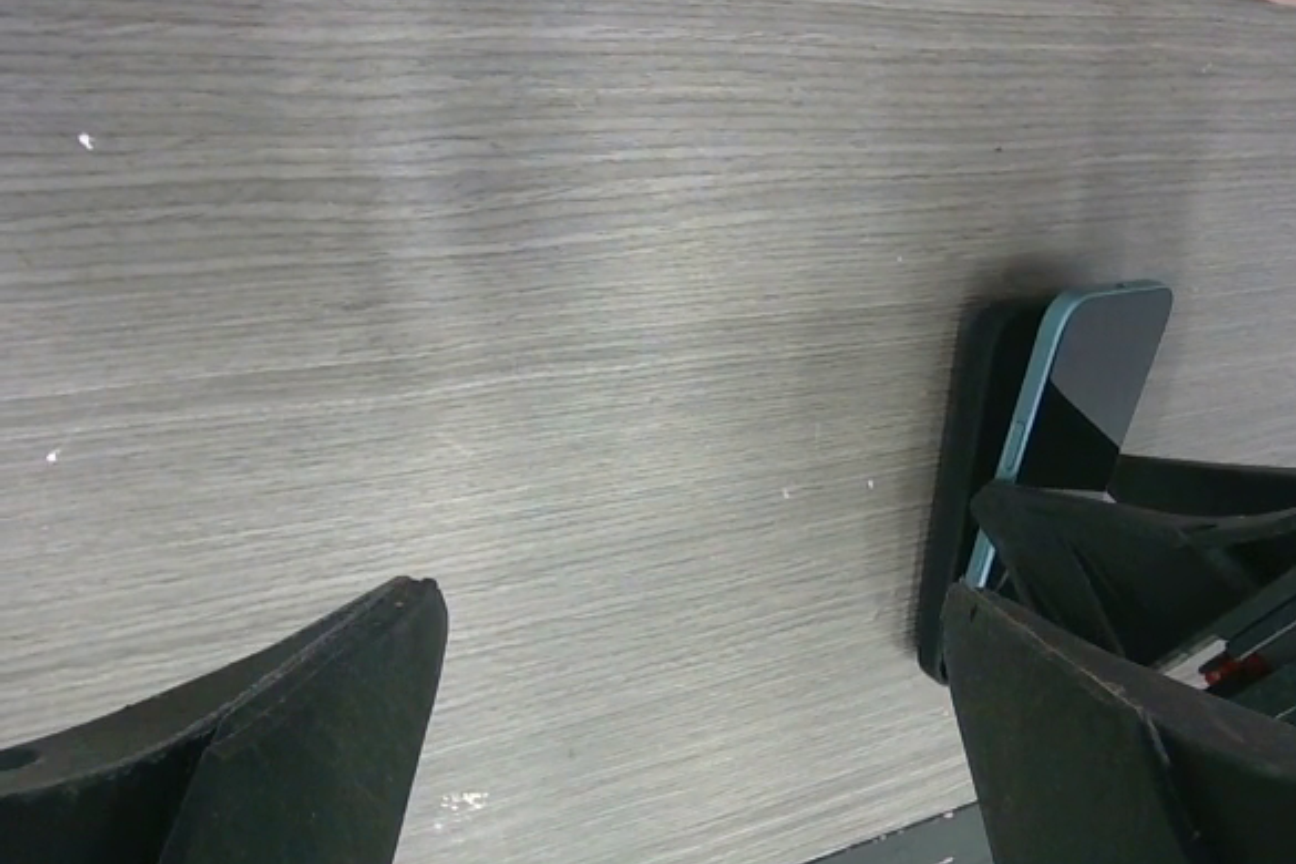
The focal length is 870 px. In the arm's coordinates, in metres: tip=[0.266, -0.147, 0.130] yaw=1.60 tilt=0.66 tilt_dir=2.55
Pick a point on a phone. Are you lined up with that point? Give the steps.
Phone: pixel (1099, 335)
Going straight down, the gripper lands at: (526, 423)
Gap right in the image ≈ 0.199 m
Gap up in the image ≈ 0.015 m
Image right, in the arm's axes = (cos(yaw), sin(yaw)) = (cos(1.60), sin(1.60)) = (-0.029, 1.000)
Image up, in the arm's axes = (-sin(yaw), cos(yaw)) = (-1.000, -0.029)
Move = gap right × image right + gap up × image up = 0.199 × (-0.029, 1.000) + 0.015 × (-1.000, -0.029) = (-0.021, 0.199) m
New position = tip + move = (0.266, -0.147) + (-0.021, 0.199) = (0.245, 0.052) m
Distance to move = √((-0.021)² + 0.199²) = 0.200 m
Lined up (within 0.02 m)? 0.200 ≥ 0.02, so no
